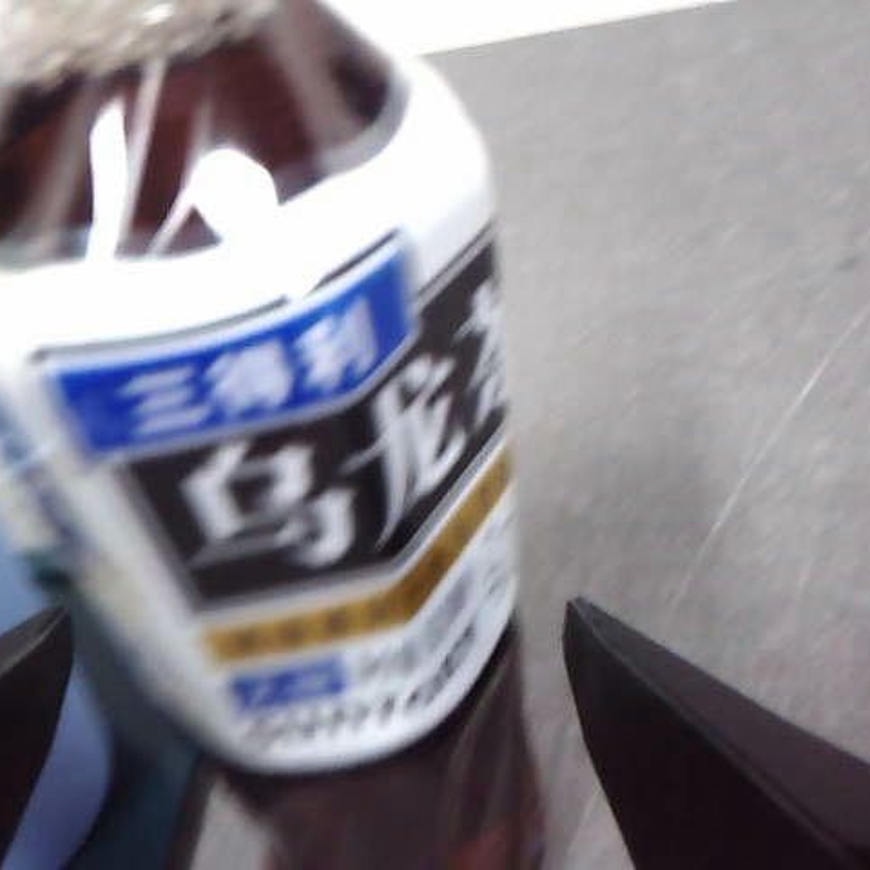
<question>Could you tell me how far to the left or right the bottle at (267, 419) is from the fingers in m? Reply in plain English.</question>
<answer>The side offset from the fingertips to the bottle at (267, 419) works out to 0.006 m to the left.</answer>
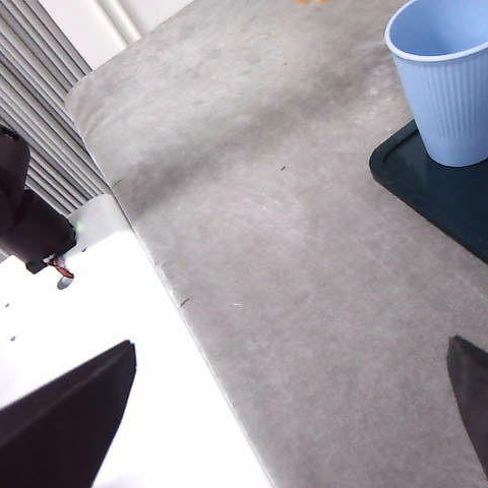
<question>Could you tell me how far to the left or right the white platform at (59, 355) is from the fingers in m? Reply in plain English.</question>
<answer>The side offset from the fingertips to the white platform at (59, 355) works out to 0.204 m to the left.</answer>
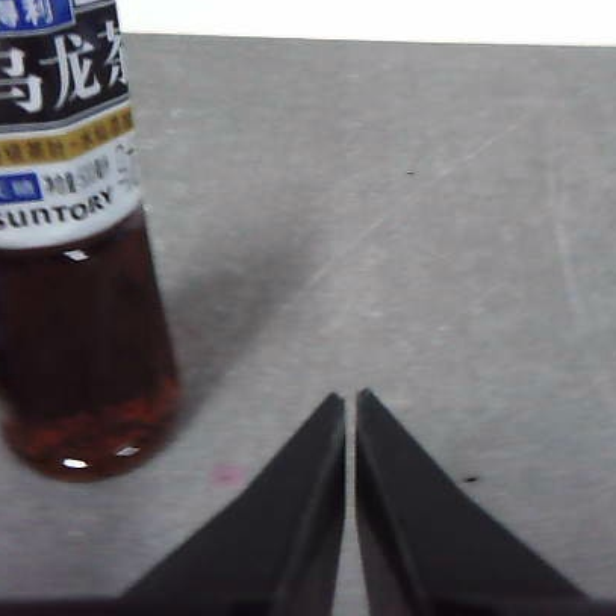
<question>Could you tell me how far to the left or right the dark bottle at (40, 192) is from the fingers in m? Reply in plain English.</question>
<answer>The side offset from the fingertips to the dark bottle at (40, 192) works out to 0.082 m to the left.</answer>
